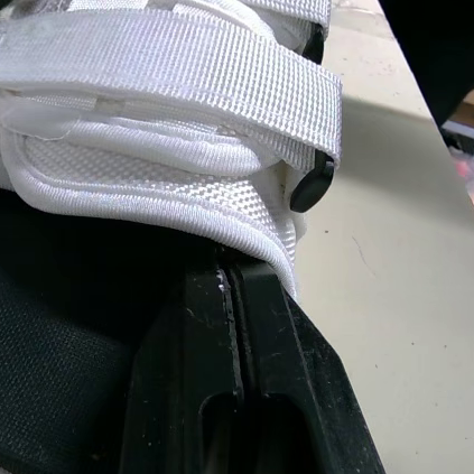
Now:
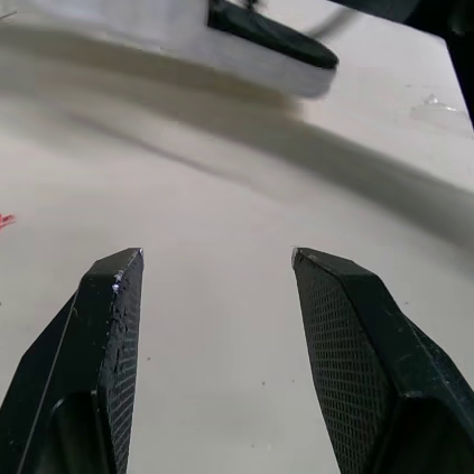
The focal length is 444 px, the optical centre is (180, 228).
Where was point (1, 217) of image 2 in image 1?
out of view
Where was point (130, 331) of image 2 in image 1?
on the gripper
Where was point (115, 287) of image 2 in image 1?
on the gripper
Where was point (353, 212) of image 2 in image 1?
hidden
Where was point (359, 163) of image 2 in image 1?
hidden
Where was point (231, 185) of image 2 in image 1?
hidden
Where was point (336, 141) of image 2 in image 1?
hidden
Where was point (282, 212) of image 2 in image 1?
hidden
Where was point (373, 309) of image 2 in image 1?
on the gripper
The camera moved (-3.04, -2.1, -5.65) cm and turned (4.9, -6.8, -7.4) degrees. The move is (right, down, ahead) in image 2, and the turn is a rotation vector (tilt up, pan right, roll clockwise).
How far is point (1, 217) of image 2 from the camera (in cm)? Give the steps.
In image 1: out of view, so can't triangulate
Estimated depth ≈ 18.8 cm
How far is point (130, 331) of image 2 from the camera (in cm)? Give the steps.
In image 1: it moves with the camera, so can't triangulate
Estimated depth ≈ 8.0 cm
